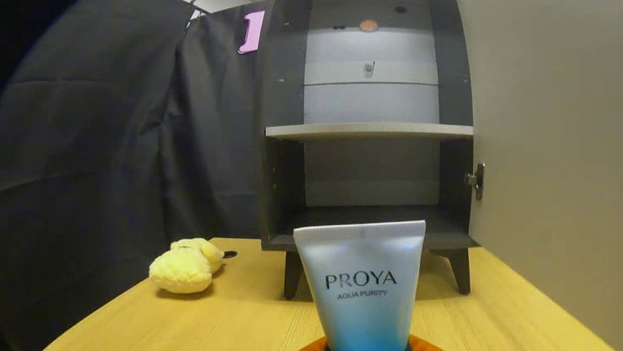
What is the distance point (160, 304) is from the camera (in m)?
0.395

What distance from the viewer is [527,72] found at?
0.666 feet

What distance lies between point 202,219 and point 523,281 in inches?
37.94

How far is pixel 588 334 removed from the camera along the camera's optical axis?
0.482 ft

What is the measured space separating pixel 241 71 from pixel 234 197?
1.899 feet

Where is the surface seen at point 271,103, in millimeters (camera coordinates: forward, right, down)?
(441, -71, -139)

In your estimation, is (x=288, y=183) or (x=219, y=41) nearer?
(x=288, y=183)

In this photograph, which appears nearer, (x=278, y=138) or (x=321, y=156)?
(x=278, y=138)

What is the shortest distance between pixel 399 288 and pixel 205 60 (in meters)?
1.244

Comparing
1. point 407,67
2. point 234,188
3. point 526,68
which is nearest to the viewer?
point 526,68

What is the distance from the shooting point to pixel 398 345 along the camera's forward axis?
92mm

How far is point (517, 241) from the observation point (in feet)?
0.725

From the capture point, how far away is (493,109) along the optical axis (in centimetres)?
28.9

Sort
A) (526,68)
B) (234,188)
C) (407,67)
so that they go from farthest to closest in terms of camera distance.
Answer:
(234,188)
(407,67)
(526,68)

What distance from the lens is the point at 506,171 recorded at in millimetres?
257

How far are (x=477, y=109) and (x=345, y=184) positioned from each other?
0.361 metres

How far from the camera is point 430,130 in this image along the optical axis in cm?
34.4

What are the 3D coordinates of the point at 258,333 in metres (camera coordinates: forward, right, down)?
(0.312, -0.088, 0.240)

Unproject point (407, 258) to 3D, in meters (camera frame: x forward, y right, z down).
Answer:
(0.091, 0.035, 0.035)

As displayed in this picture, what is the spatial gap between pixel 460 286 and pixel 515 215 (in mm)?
220

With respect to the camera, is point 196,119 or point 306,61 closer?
point 306,61

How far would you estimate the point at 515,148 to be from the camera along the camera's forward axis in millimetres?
238

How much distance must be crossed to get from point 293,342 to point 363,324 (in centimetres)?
26.7
